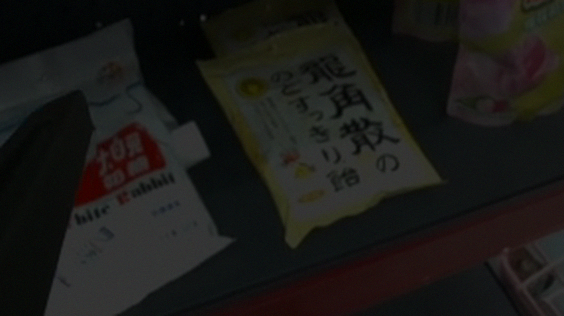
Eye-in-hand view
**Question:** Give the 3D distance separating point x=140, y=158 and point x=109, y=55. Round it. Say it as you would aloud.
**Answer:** Four inches

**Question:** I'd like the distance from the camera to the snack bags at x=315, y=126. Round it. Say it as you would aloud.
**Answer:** Twenty inches

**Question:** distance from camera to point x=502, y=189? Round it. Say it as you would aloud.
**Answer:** Twenty inches

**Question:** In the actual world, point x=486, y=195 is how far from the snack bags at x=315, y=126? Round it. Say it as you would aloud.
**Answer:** Six inches

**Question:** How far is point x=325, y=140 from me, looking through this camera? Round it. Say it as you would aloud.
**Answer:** Twenty inches

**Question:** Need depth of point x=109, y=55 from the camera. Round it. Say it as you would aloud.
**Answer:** Twenty inches

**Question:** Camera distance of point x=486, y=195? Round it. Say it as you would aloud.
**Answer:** Twenty inches

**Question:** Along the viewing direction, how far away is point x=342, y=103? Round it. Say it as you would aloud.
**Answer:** Twenty-one inches

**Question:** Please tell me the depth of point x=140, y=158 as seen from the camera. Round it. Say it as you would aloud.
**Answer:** Eighteen inches

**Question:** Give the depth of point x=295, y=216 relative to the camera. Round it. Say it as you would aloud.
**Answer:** Eighteen inches

